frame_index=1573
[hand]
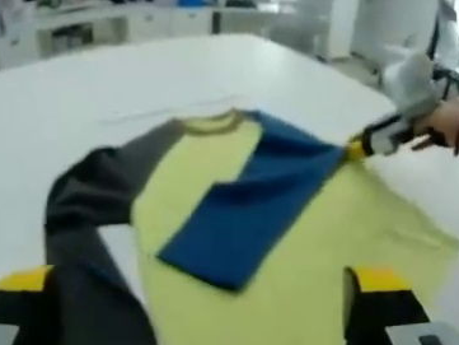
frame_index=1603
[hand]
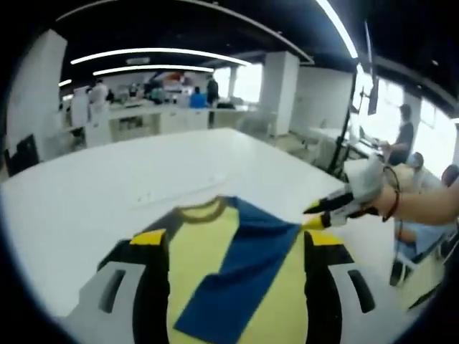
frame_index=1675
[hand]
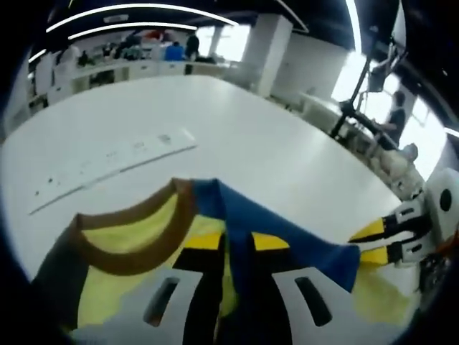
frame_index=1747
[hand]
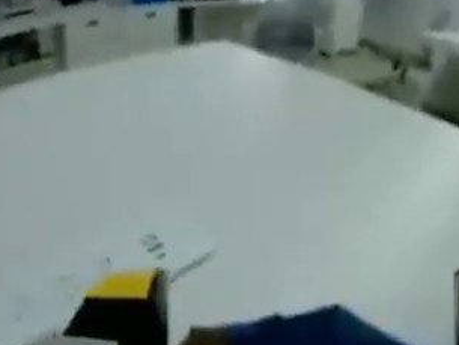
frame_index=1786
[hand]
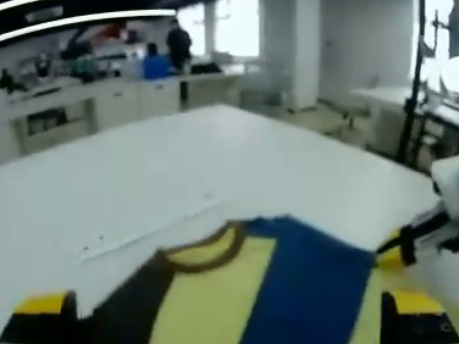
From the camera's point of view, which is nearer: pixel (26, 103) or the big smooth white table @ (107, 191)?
The big smooth white table @ (107, 191)
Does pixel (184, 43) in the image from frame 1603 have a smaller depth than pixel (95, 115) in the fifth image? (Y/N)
N
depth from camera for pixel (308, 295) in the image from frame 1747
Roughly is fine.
~21 cm
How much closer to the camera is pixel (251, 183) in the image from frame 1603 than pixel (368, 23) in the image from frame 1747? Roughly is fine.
365 cm
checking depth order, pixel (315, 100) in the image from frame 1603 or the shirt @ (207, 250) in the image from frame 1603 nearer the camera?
The shirt @ (207, 250) in the image from frame 1603
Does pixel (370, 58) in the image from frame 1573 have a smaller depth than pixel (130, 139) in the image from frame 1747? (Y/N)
N
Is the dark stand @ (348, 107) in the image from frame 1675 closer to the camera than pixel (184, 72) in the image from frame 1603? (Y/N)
Y
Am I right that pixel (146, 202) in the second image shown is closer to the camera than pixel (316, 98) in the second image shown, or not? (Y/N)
Y
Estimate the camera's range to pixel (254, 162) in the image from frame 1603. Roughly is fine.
~63 cm
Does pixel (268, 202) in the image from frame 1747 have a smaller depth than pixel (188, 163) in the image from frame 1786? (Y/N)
Y
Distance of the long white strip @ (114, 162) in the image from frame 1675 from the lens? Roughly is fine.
~15 cm
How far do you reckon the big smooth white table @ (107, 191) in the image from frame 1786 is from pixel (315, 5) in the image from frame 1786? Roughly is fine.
~493 cm
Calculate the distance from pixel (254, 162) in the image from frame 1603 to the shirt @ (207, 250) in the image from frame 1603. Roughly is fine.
~44 cm
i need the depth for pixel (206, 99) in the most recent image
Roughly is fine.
~316 cm
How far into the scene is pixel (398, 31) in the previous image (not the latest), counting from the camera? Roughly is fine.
~382 cm
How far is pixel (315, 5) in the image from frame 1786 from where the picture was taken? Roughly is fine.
~386 cm
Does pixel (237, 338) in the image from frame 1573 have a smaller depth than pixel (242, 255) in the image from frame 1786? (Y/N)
Y
